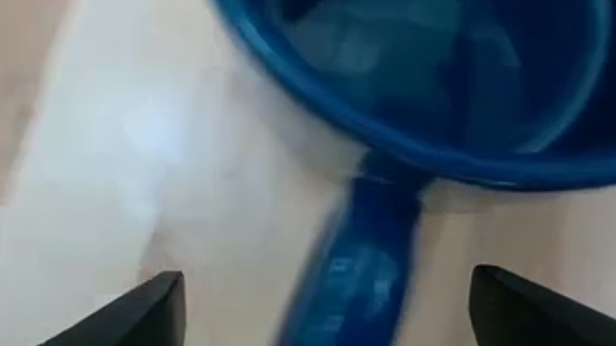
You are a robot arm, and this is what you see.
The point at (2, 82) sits 16.0 cm from the camera.
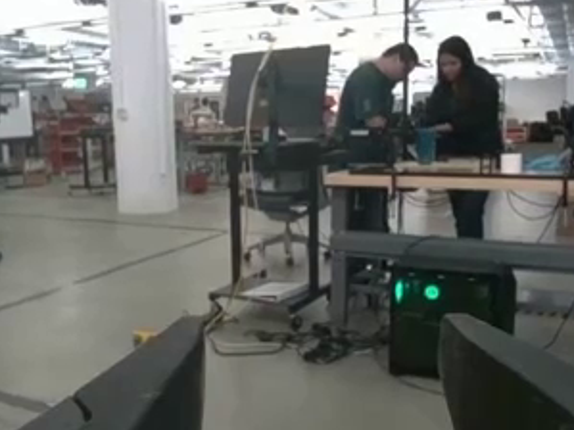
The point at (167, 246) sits 458.1 cm from the camera.
